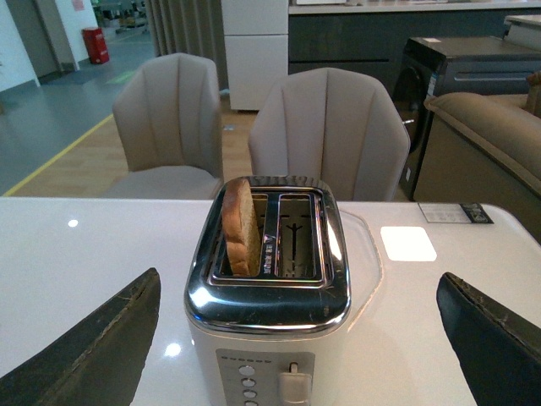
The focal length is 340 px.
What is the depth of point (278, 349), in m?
0.27
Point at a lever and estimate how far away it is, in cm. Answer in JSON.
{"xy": [290, 385], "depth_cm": 29.5}
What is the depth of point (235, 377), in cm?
30.2
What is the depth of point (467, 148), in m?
1.42
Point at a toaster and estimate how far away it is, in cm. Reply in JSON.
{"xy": [268, 296], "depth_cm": 28.8}
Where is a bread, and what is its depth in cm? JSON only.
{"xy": [239, 225], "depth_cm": 33.1}
